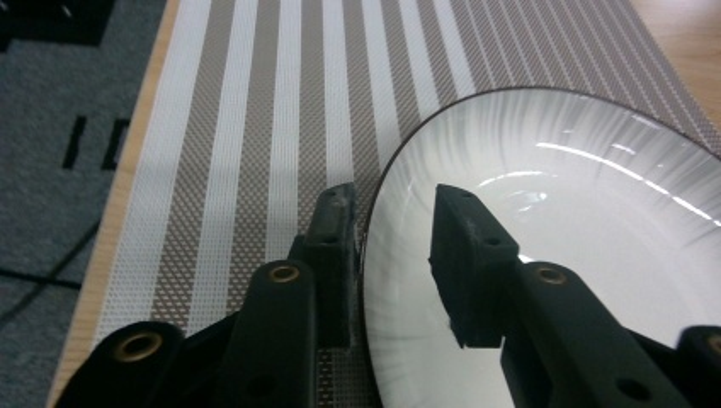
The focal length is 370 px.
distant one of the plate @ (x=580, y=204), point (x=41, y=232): Point (x=41, y=232).
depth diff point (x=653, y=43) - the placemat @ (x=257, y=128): 9.7 cm.
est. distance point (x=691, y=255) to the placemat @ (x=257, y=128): 19.4 cm.
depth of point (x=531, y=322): 6.2 cm.
